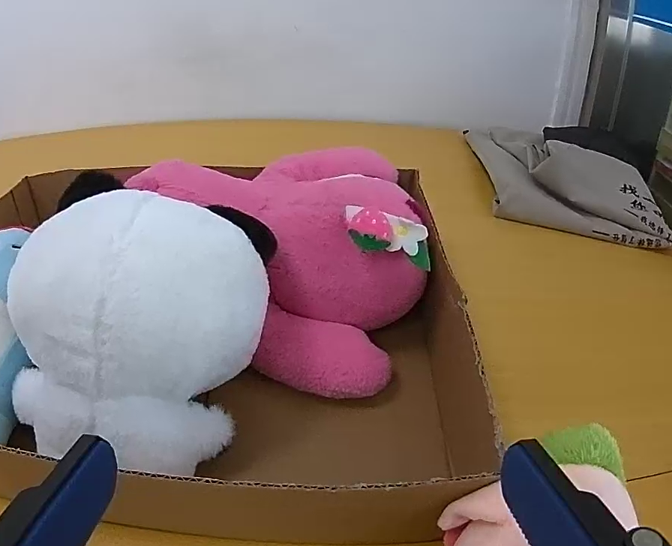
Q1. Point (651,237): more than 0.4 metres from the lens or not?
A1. yes

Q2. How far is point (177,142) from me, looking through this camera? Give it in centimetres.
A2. That's 78.2 centimetres.

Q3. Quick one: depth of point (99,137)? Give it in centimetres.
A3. That's 82.7 centimetres.

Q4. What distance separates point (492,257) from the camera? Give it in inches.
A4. 20.2 inches, roughly.

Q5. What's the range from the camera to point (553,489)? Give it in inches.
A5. Point (553,489) sits about 3.2 inches away.

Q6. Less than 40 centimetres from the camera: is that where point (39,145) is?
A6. no

